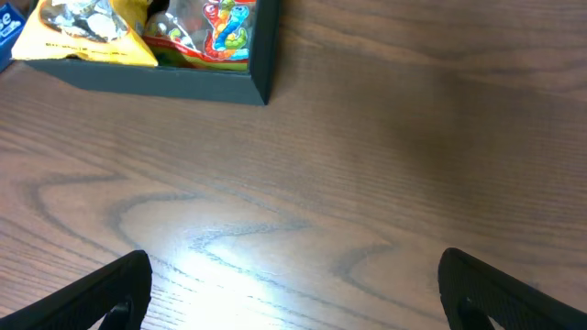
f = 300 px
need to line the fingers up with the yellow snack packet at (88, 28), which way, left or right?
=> Left
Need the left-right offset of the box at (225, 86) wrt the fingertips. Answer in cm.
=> Left by 5.7 cm
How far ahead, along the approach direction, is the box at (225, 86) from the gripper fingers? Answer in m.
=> 0.188 m
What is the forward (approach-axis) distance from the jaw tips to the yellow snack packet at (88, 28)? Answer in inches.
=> 7.6 in
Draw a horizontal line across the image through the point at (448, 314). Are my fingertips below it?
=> No
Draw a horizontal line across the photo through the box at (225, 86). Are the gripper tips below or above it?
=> Below
